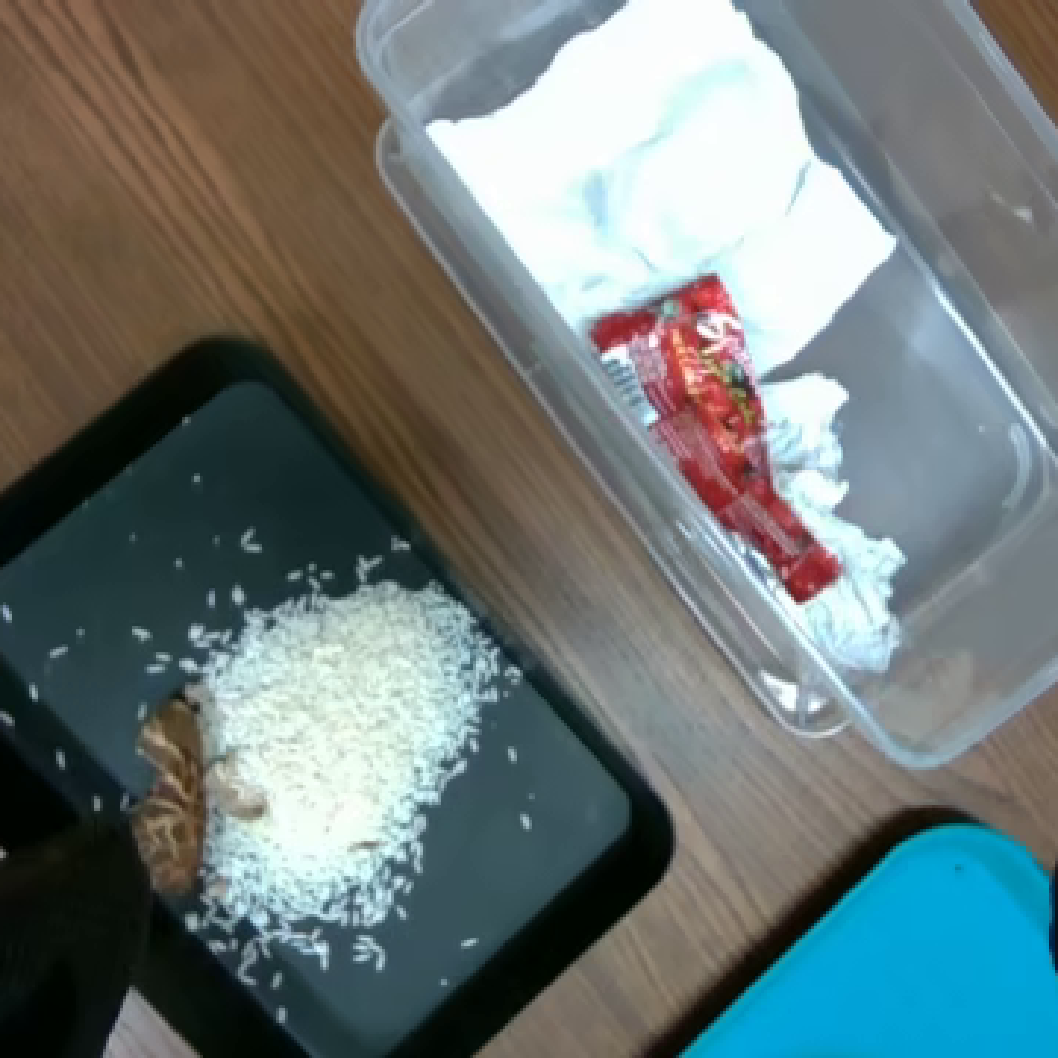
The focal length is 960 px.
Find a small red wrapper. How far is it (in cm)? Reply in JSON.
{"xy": [715, 427], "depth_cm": 38.2}
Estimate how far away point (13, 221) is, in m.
0.37
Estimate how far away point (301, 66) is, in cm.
39.5
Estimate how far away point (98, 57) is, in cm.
38.2
